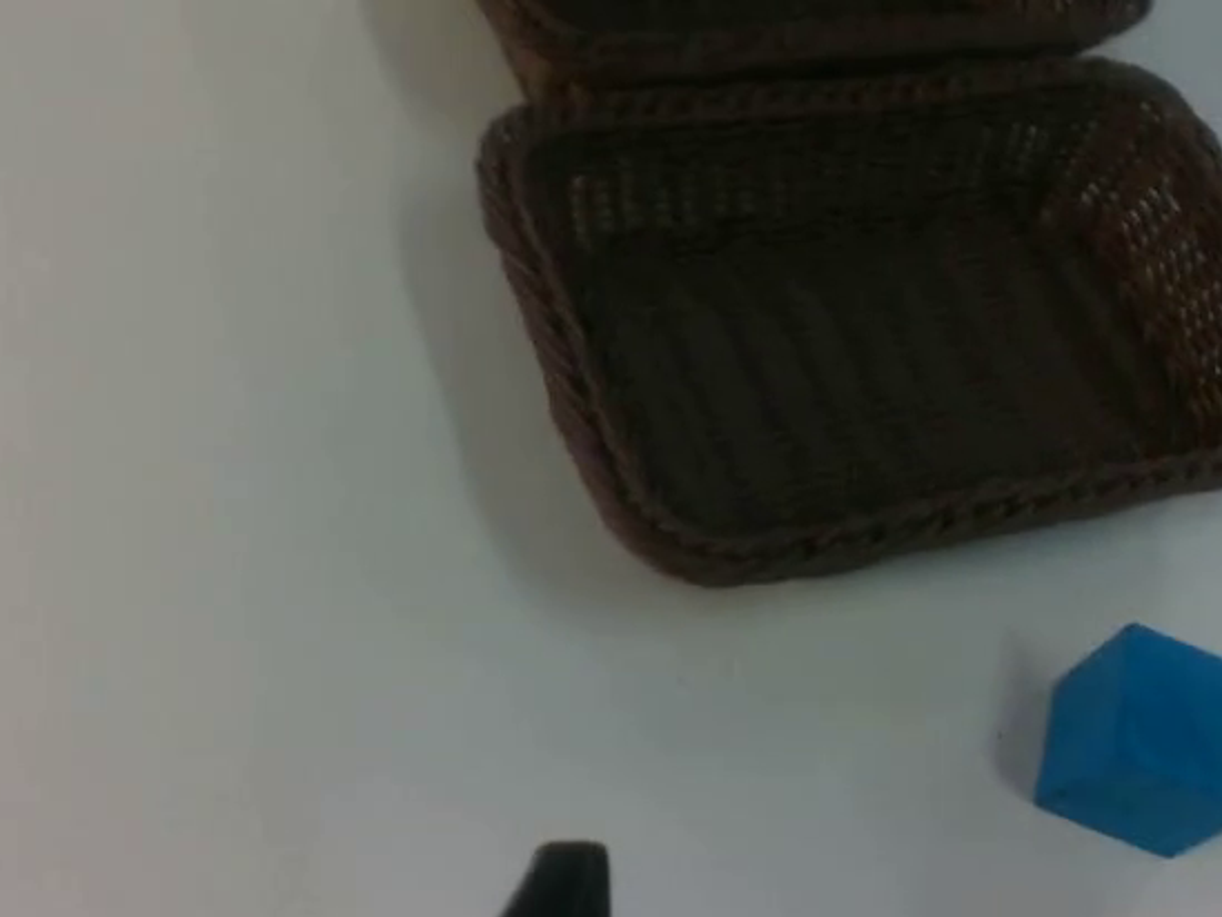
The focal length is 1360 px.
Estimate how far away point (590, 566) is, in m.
0.456
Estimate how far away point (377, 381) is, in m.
0.473
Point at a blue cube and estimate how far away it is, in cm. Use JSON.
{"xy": [1151, 740], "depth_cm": 41.3}
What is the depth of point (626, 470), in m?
0.402
